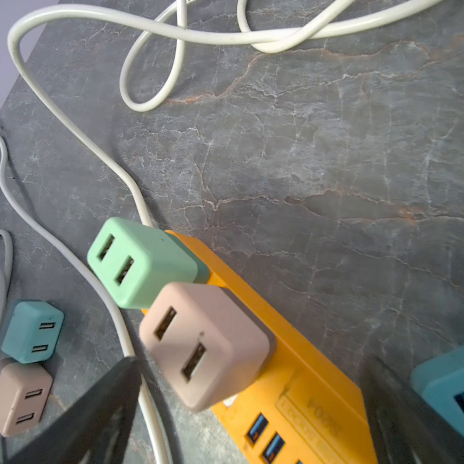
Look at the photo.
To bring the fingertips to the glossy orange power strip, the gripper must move 3 cm right, 3 cm down and 1 cm forward.
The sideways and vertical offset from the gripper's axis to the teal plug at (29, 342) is 18 cm left and 10 cm down.
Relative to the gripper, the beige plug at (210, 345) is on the left.
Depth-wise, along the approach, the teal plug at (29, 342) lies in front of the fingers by 9 cm.
